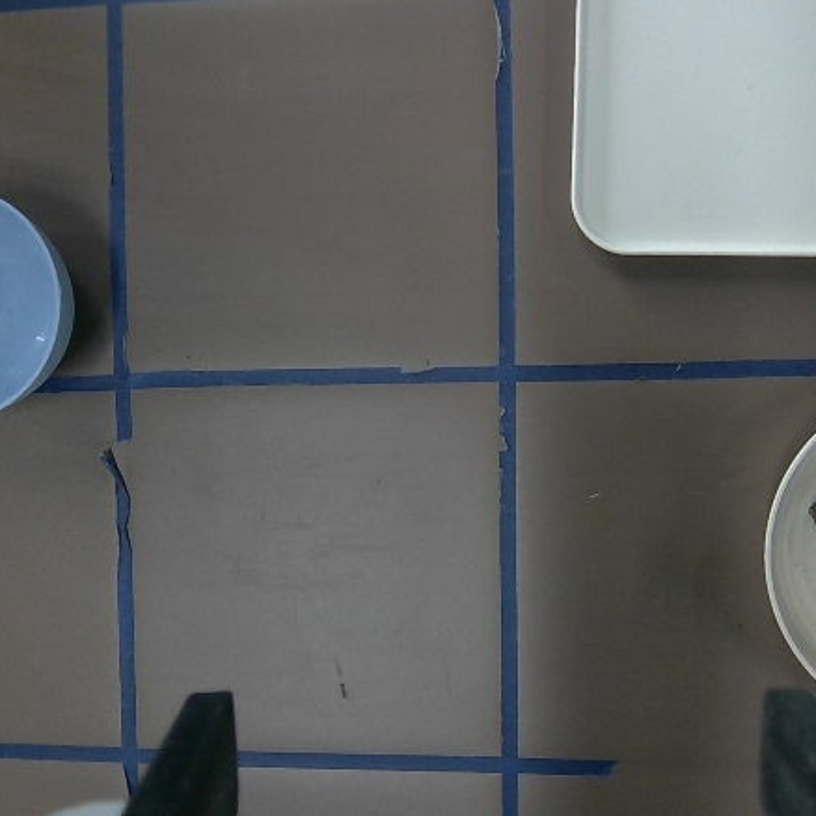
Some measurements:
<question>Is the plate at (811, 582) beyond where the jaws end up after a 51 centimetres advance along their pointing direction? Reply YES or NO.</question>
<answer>NO.</answer>
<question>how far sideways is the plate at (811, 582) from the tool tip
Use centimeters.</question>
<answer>Right by 21.1 centimetres.</answer>
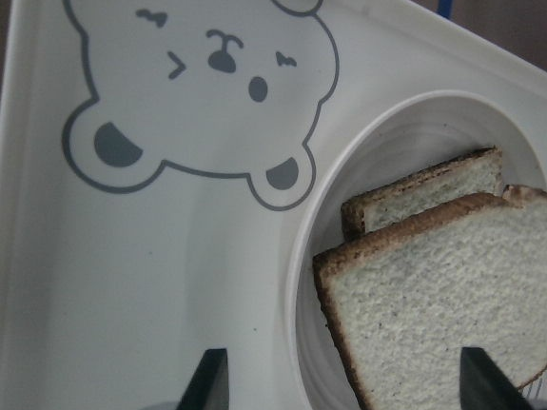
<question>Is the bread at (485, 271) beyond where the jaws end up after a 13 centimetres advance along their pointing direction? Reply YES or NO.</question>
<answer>NO.</answer>
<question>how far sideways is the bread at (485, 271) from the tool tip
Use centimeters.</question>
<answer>Right by 7.4 centimetres.</answer>
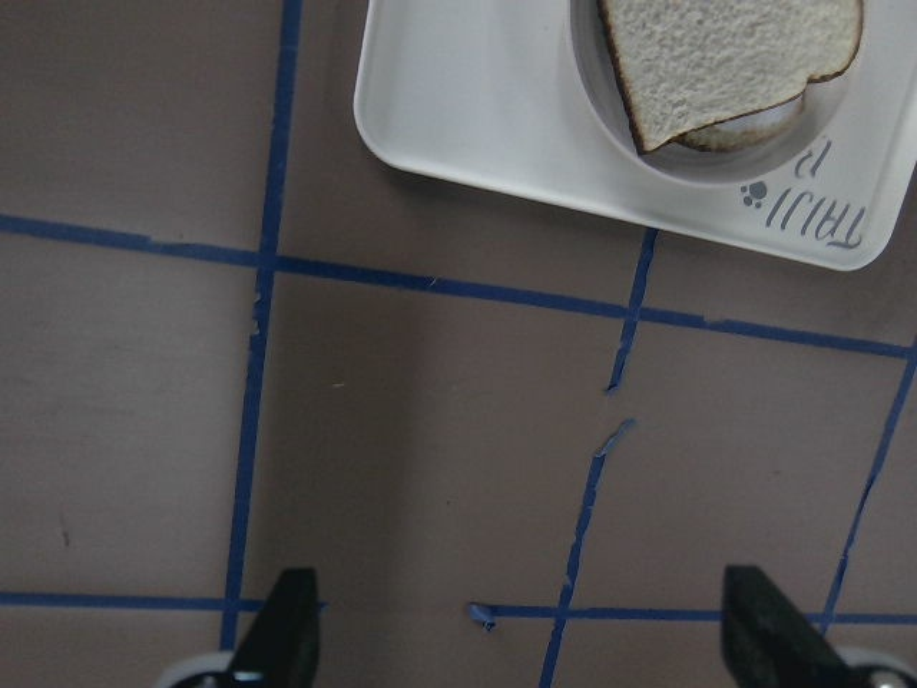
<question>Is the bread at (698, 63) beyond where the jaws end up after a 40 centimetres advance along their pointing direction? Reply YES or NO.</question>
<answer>NO.</answer>
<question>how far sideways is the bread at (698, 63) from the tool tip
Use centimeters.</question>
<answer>Right by 12.3 centimetres.</answer>
